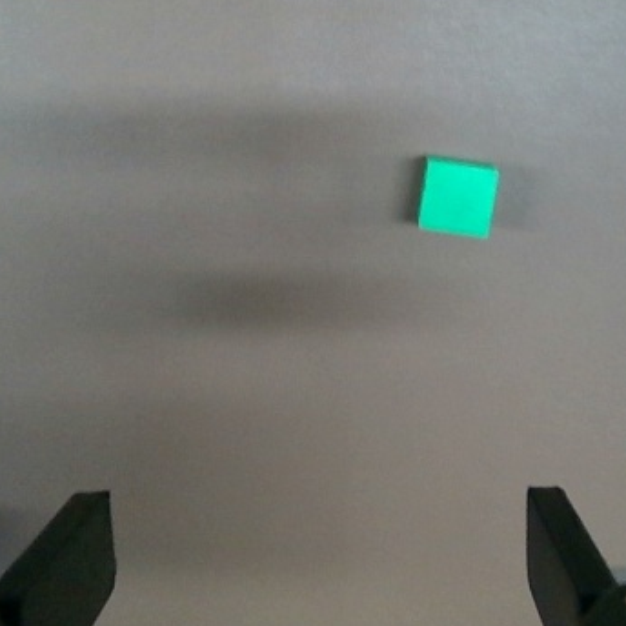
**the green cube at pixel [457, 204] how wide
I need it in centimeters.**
about 3.6 cm

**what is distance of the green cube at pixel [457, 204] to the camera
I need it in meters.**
about 0.359 m

